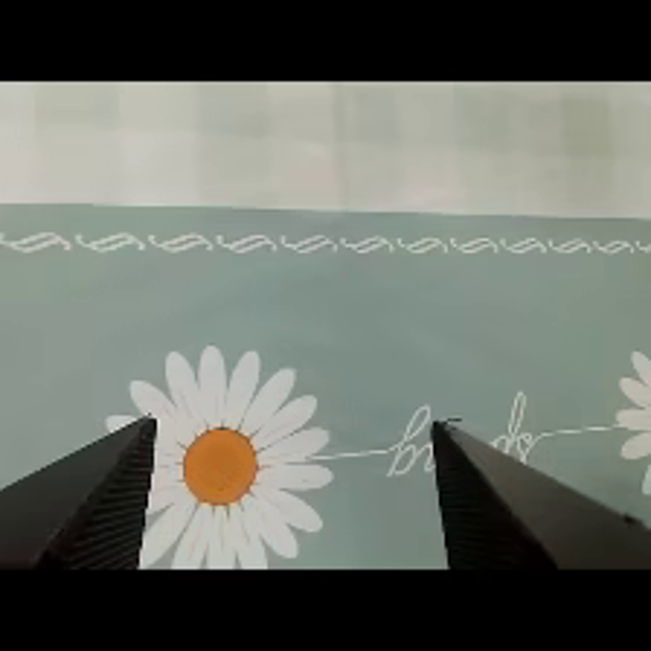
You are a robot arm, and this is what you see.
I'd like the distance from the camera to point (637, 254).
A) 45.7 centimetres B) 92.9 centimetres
A)
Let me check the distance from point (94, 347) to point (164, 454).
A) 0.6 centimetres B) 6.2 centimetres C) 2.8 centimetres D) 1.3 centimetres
B)
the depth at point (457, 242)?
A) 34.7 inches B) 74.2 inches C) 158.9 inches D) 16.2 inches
D)
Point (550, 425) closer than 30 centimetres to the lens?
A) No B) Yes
A)
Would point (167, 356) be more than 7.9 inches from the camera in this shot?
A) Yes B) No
A)
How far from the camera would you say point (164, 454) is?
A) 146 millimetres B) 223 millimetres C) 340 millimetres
C)
